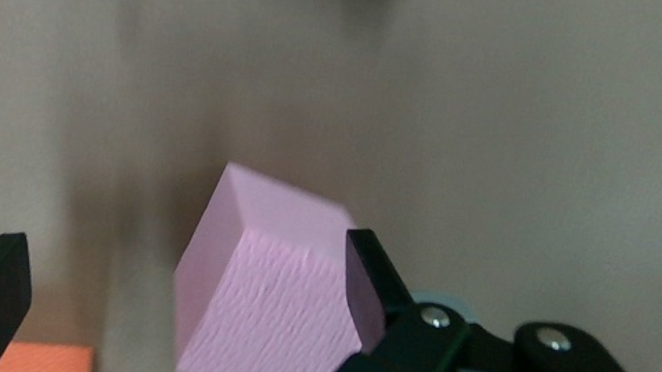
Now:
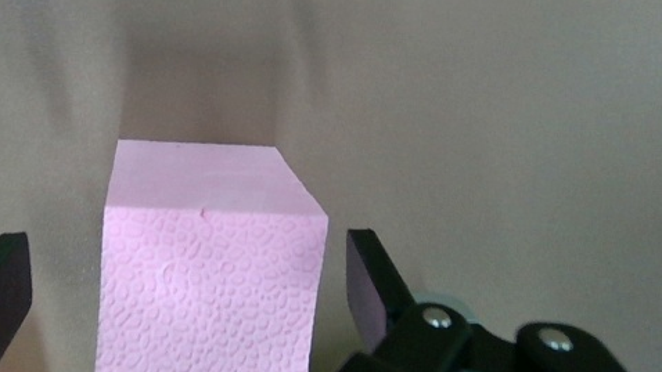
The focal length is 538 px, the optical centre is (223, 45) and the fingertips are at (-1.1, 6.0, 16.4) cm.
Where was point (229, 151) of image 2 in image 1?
[307, 199]
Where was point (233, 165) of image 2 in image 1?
[314, 214]
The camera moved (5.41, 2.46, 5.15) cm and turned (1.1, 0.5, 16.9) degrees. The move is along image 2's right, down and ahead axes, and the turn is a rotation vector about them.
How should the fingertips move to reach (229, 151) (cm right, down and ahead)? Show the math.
Same point in image 1: (307, 199)
Lens distortion: small
With the camera's turn undone = (307, 199) rotated by (-1.1, -0.5, -16.9) degrees = (345, 179)
Parallax in x = 345 - 229 = 116 px
Pixels from centre = 345 - 223 = 122 px
Depth = (focal length * move right - pixels from centre * move ahead) / parallax = (538 * 5.41 - 122 * 5.15) / 116 = (2910.58 - 628.3) / 116 = 2282.28 / 116 = 19.7 cm
Right of the camera = (x - centre x) * depth / focal length = (229 - 223) * 19.7 / 538 = 0.2 cm
Down from the camera = (y - centre y) * depth / focal length = (151 - 45) * 19.7 / 538 = 3.9 cm
From the fingertips = (right, down, depth) - fingertips = (0.2, 3.9, 19.7) - (-1.1, 6.0, 16.4) = (1.3, -2.1, 3.3) cm
If I closed now, would that point be between the fingertips? no
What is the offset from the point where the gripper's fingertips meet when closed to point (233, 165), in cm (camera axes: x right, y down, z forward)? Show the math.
Same point in image 1: (314, 214)
Lens distortion: small
With the camera's turn undone = (314, 214) rotated by (-1.1, -0.5, -16.9) degrees = (357, 192)
Parallax in x = 357 - 233 = 124 px
Pixels from centre = 357 - 223 = 134 px
Depth = (focal length * move right - pixels from centre * move ahead) / parallax = (538 * 5.41 - 134 * 5.15) / 124 = (2910.58 - 690.1) / 124 = 2220.48 / 124 = 17.9 cm
Right of the camera = (x - centre x) * depth / focal length = (233 - 223) * 17.9 / 538 = 0.3 cm
Down from the camera = (y - centre y) * depth / focal length = (165 - 45) * 17.9 / 538 = 4.0 cm
From the fingertips = (right, down, depth) - fingertips = (0.3, 4.0, 17.9) - (-1.1, 6.0, 16.4) = (1.4, -2.0, 1.5) cm
If I closed now, would that point be between the fingertips? no
